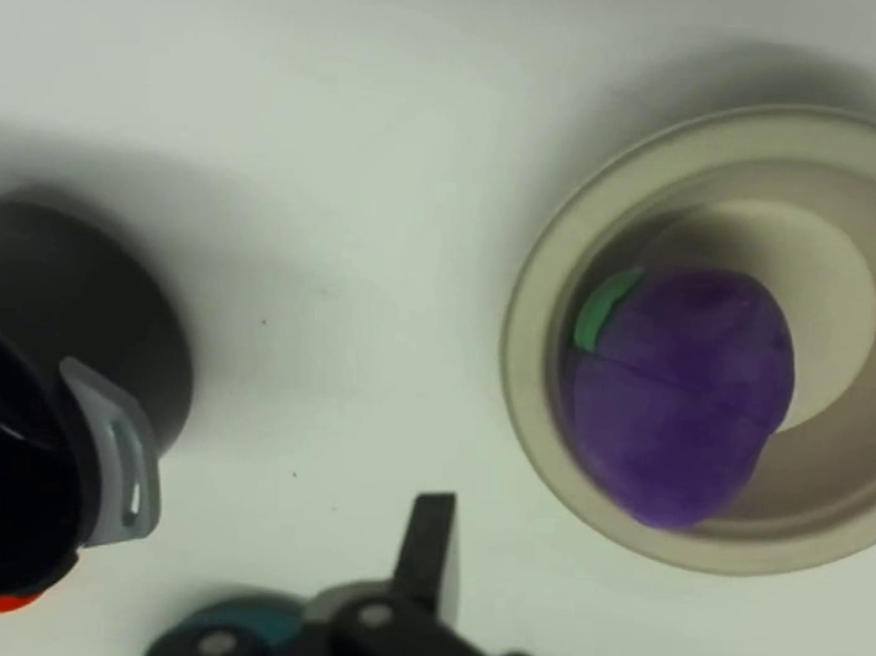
(1) Swinging the camera right or left: which one points it more at the purple plushie?
(A) right
(B) left
Solution: A
(2) Relative to the white bowl near (792, 195), is the camera's pointing error a leftward one?
(A) yes
(B) no
Solution: A
(3) If the purple plushie were used as a stand-in for the size of the white bowl near (792, 195), would that underestimate or overestimate the size of the white bowl near (792, 195)?
(A) underestimate
(B) overestimate
Solution: A
(4) Poking the white bowl near (792, 195) so it moves away from the image's vertical centre line: right or left side?
(A) left
(B) right
Solution: A
